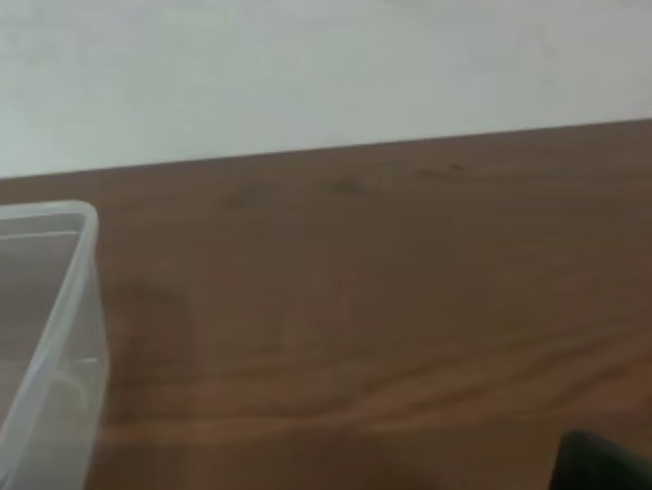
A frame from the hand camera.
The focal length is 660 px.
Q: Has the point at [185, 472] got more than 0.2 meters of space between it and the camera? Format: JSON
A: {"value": true}
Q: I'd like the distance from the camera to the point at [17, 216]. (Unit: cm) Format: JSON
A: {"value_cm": 31.8}
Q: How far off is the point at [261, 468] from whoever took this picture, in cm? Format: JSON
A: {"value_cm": 30.7}
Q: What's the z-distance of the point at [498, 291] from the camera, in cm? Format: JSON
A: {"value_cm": 42.6}
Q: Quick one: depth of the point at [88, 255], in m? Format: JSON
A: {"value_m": 0.293}
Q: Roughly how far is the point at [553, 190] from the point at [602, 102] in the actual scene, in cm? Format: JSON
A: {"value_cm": 15.4}
